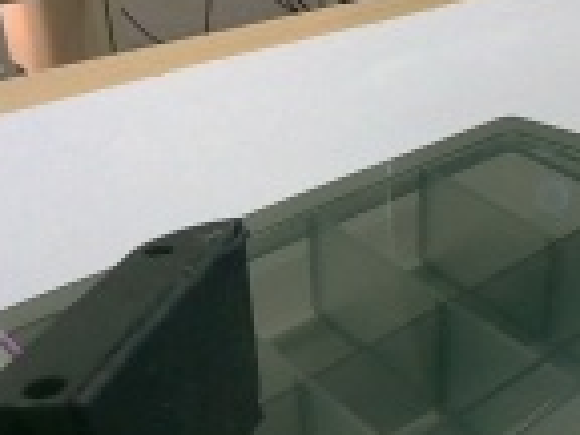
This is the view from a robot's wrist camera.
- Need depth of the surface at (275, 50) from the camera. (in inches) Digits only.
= 21
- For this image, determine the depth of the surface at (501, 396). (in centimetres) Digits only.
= 24
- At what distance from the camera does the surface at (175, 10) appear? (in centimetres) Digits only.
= 194
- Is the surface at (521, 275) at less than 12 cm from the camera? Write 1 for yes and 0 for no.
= 0
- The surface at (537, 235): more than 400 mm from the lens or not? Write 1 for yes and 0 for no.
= 0
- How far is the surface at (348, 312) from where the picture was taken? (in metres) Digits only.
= 0.29
